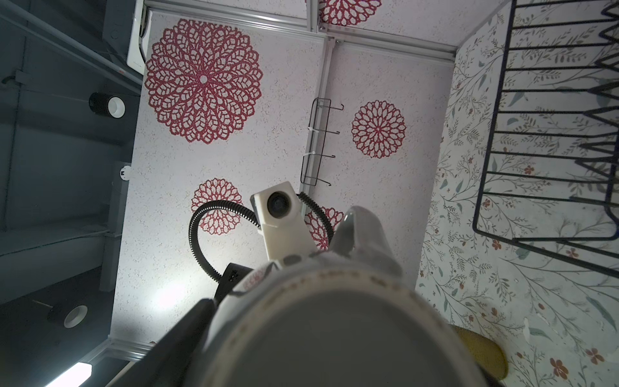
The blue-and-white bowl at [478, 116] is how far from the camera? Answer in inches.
I don't see a blue-and-white bowl.
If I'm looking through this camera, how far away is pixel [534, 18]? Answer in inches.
15.0 inches or so.
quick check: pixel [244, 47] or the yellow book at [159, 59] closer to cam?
I don't see the yellow book anywhere in the frame.
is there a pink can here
No.
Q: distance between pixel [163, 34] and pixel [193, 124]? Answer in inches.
The distance is about 11.4 inches.
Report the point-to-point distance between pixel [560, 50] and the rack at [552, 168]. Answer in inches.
6.8 inches
